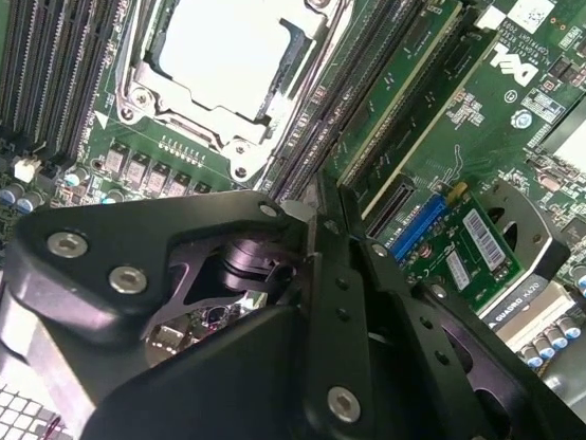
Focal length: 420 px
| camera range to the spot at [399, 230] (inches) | 8.1 |
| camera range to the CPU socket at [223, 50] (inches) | 6.4 |
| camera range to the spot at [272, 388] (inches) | 2.7 |
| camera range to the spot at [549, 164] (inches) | 7.2 |
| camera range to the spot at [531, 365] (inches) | 9.3 |
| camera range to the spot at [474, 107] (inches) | 6.8 |
